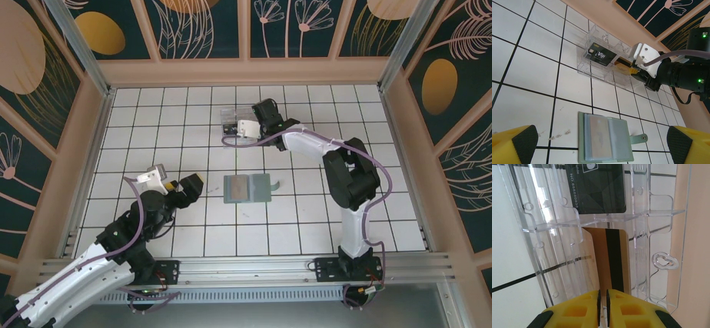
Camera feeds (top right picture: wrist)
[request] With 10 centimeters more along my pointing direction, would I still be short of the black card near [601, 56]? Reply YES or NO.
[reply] YES
